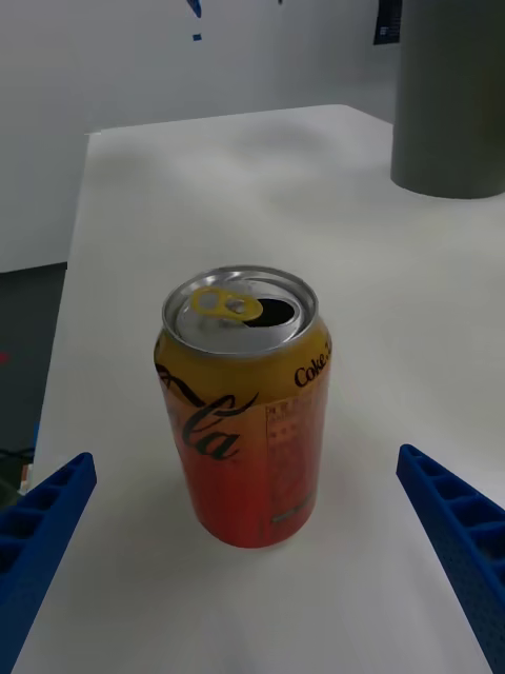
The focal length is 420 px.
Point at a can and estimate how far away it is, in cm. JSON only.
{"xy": [244, 377], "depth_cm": 13.0}
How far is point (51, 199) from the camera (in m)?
1.920
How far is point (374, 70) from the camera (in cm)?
183.5
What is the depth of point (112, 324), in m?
0.352
